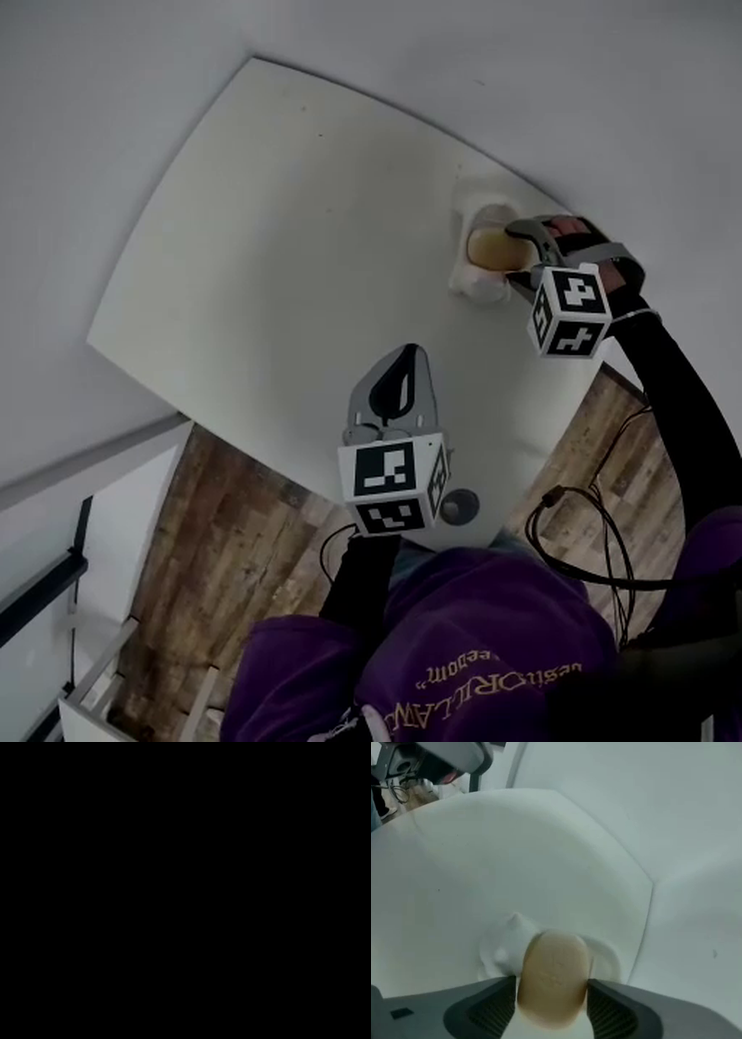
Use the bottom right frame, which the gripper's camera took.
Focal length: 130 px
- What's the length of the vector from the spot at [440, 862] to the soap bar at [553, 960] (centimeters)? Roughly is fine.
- 23 cm
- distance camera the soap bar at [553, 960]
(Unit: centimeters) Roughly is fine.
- 9 cm
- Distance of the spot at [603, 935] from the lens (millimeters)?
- 219 mm
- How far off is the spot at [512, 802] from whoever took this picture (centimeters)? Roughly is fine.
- 33 cm
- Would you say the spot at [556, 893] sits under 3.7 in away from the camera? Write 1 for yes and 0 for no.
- 0
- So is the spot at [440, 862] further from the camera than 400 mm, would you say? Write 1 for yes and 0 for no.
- 0
